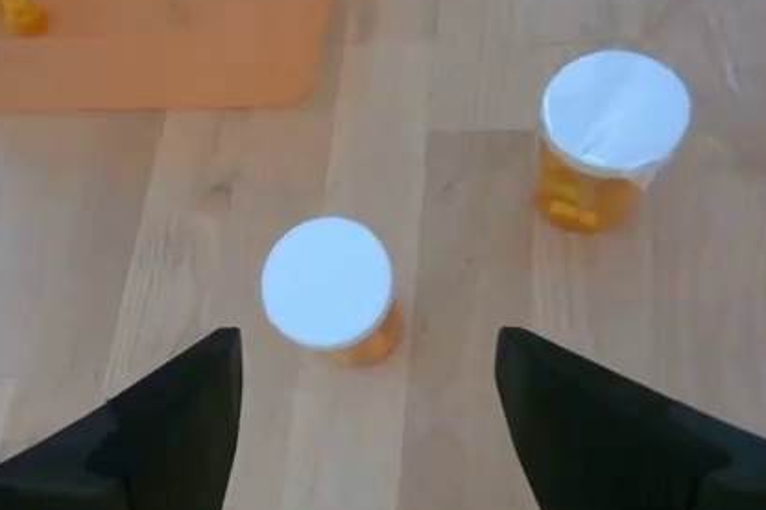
[request] gripper aperture needed for the white cap at pixel (327, 265)?
[reply] 4.3 centimeters.
[request] Guess how far the white cap at pixel (327, 265) is from the lens.
[reply] 19.9 centimeters.
